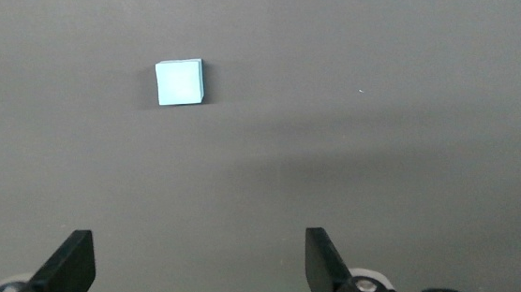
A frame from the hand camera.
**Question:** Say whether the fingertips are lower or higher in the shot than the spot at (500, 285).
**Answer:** Higher

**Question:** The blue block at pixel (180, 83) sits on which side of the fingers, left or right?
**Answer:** Left

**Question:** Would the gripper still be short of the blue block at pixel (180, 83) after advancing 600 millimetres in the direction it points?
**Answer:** No

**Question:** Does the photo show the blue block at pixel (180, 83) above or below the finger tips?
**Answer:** Above

